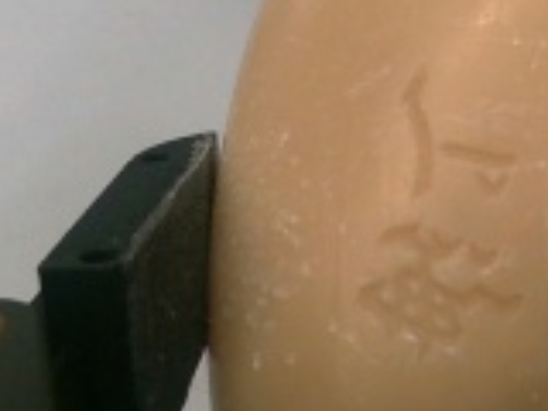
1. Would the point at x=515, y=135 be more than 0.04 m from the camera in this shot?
Yes
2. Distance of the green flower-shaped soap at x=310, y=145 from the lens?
I can't tell, because I don't see any green flower-shaped soap.
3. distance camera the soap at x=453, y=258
0.075 m
